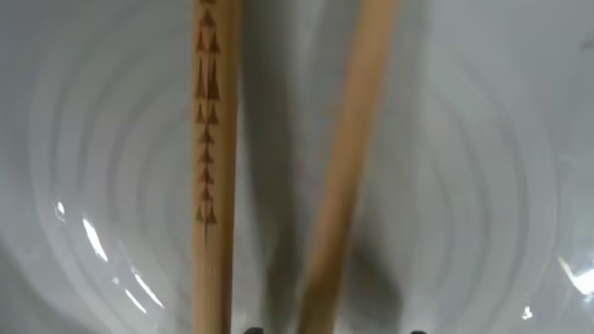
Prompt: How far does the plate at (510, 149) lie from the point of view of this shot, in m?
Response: 0.081

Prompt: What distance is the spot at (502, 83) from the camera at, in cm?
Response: 7.8

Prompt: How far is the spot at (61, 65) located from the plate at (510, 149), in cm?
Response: 9.1

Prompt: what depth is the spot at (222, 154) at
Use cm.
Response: 8.0

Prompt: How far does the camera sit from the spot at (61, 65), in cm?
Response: 9.6

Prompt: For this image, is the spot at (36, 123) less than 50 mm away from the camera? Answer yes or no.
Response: no

